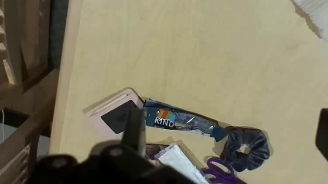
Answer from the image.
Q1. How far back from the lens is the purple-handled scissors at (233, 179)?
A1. 26.4 in

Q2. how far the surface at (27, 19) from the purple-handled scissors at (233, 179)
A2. 25.1 in

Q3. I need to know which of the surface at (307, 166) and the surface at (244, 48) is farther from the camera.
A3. The surface at (307, 166)

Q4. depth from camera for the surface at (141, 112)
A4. 6.0 in

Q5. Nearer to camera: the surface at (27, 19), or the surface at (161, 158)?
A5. The surface at (161, 158)

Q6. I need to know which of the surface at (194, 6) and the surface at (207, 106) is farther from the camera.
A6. The surface at (207, 106)

